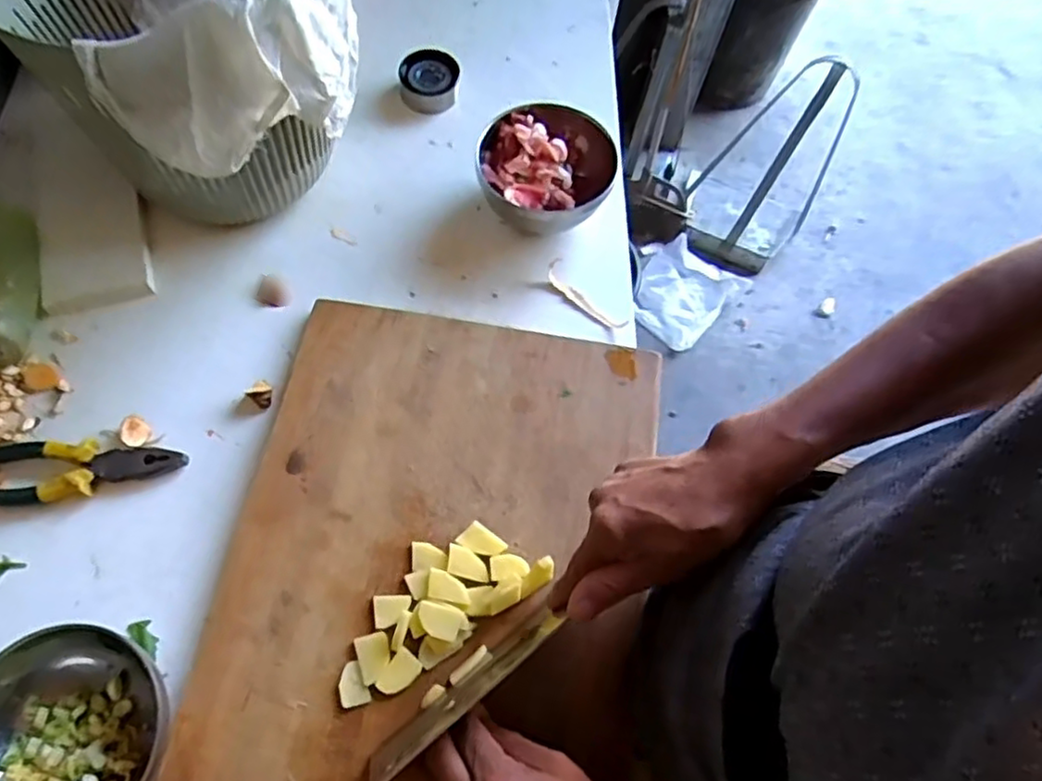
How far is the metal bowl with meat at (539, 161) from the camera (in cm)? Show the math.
Edges: (477, 165), (619, 165)
Actual size ≈ 14.5 cm
Size in the image = 619 − 477 = 142 px
Focal length ≈ 670 px
Distance from the camera = focal length × actual size / size in the image = 670 × 14.5 / 142 = 68.4 cm
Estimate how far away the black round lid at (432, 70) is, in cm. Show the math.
Edges: (398, 74), (459, 74)
Actual size ≈ 6.9 cm
Size in the image = 459 − 398 = 61 px
Distance from the camera = focal length × actual size / size in the image = 670 × 6.9 / 61 = 75.8 cm
